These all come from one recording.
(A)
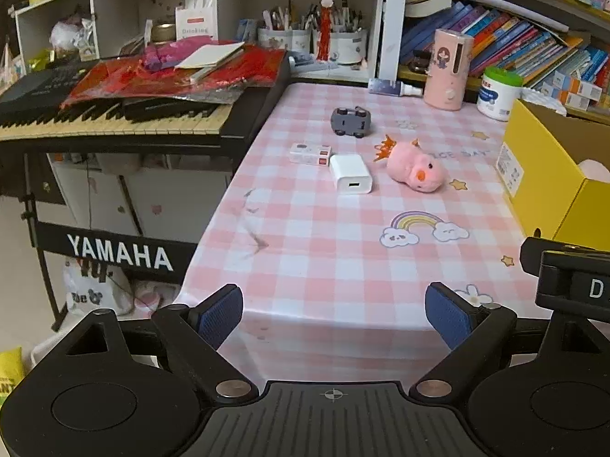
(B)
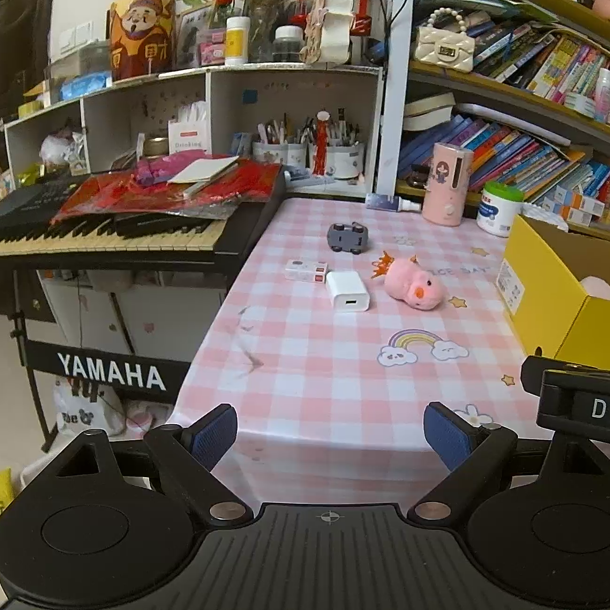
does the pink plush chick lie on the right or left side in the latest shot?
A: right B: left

A

